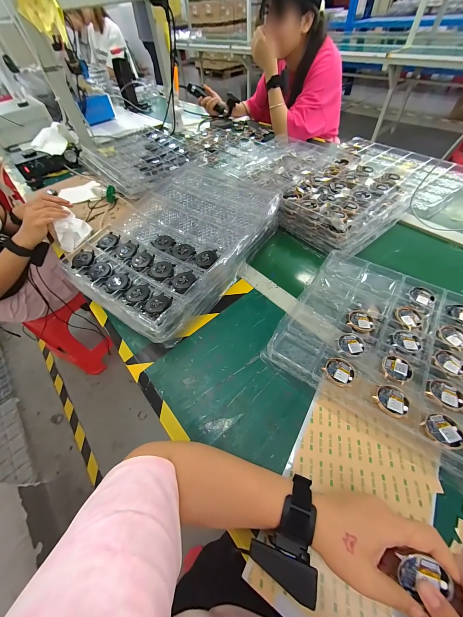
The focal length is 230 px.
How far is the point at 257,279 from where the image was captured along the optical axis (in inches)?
20.66

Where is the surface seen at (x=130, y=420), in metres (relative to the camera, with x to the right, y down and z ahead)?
(-0.486, 0.540, 1.104)

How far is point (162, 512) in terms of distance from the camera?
21.3 cm

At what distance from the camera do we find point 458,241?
55.5 centimetres

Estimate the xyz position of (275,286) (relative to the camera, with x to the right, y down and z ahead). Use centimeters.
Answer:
(9.9, -4.9, 50.9)

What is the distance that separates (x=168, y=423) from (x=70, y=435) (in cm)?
103.8

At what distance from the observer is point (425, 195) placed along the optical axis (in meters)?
0.670

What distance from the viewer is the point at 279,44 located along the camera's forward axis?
0.788 m

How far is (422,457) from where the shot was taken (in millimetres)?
311

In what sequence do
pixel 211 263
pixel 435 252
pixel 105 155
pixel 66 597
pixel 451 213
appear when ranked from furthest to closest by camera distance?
pixel 105 155 > pixel 451 213 > pixel 435 252 > pixel 211 263 > pixel 66 597

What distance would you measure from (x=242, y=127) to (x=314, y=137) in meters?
0.361

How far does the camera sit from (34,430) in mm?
1070

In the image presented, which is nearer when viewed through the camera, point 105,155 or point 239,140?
point 105,155

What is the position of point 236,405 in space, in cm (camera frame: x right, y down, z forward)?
(0.8, 15.7, 37.0)

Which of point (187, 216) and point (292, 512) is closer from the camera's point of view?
point (292, 512)

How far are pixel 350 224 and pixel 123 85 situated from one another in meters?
1.587

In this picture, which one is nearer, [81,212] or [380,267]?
[380,267]

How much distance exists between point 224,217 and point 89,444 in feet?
3.796

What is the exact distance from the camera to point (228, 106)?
1.108m

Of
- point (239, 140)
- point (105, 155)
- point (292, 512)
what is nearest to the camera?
point (292, 512)

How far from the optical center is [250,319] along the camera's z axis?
46.3 cm

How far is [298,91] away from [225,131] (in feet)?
1.073

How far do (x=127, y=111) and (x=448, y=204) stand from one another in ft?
5.532
